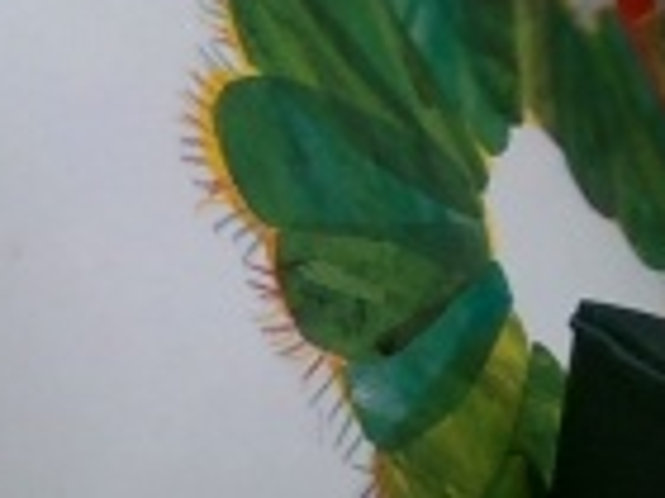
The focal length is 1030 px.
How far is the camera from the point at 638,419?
0.087 meters

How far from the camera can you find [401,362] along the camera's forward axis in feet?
0.286

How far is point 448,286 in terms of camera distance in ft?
0.318

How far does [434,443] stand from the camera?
8.7 centimetres

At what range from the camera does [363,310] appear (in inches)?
3.34

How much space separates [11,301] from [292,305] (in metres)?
0.025

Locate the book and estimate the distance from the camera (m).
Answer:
(21, 225), 0.061 m

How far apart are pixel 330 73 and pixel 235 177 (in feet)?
0.063

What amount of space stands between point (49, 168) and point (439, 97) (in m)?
0.052

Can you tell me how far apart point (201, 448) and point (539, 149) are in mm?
73

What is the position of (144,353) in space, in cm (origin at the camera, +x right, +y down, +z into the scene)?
(-1.2, 0.7, 6.5)

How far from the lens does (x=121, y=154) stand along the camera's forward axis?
0.070 meters

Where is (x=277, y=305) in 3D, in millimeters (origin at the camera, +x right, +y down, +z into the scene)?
(-4, 4, 77)

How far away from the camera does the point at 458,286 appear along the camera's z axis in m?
0.098

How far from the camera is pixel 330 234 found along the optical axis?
3.33 inches

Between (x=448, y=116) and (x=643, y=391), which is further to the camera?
(x=448, y=116)
